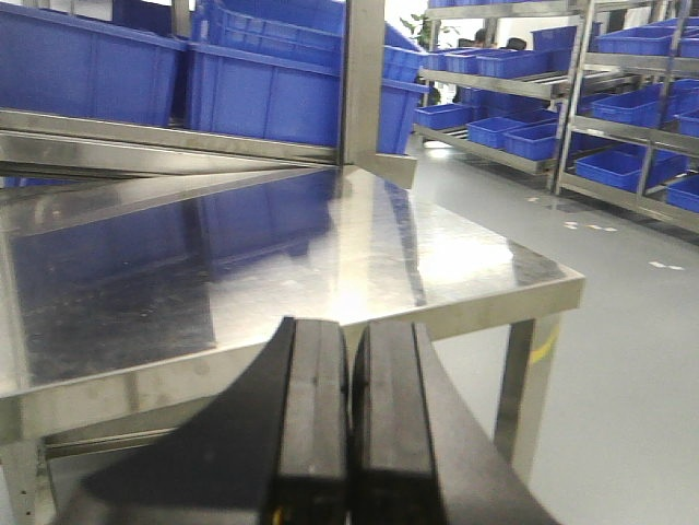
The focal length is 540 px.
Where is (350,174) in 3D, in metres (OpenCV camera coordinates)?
(0.024, -0.109, 0.932)

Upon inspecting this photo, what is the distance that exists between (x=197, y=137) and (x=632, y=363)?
1707 millimetres

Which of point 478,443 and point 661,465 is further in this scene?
point 661,465

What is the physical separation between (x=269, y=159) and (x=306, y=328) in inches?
32.54

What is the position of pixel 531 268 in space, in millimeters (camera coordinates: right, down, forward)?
(196, 31, 545)

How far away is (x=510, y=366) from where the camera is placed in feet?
1.90

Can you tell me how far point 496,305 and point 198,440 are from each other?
450 mm

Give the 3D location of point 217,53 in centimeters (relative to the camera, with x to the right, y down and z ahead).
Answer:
(-18.1, -28.3, 83.4)

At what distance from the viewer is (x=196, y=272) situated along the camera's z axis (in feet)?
1.62

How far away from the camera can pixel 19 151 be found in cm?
74.4

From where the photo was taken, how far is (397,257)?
0.56 meters

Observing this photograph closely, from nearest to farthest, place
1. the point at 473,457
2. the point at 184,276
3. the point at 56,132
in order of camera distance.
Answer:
the point at 473,457 → the point at 184,276 → the point at 56,132

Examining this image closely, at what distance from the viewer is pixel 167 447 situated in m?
0.07

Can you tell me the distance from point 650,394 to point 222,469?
197.8cm

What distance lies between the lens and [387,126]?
1.05 meters

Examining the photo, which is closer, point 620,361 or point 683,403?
point 683,403

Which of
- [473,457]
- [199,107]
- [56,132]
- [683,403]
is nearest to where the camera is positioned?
[473,457]

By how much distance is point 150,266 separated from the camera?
0.50m

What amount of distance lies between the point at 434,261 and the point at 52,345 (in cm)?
34.9

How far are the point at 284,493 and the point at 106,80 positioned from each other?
855 millimetres

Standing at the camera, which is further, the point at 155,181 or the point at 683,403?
the point at 683,403

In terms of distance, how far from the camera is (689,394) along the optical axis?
171.3 centimetres

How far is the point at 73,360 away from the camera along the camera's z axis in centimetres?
35.2
